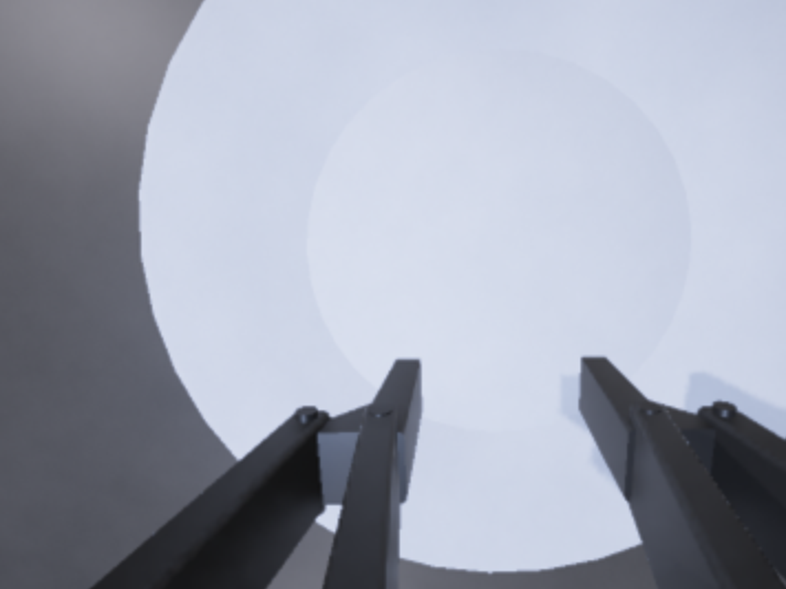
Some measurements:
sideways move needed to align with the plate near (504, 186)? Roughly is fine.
Right 5 millimeters

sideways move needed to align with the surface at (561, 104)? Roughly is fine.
Right 26 millimeters

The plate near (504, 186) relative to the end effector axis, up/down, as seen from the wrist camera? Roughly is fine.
Up 53 millimeters

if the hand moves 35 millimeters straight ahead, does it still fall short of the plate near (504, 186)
Yes

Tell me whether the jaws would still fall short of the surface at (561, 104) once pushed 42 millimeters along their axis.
Yes

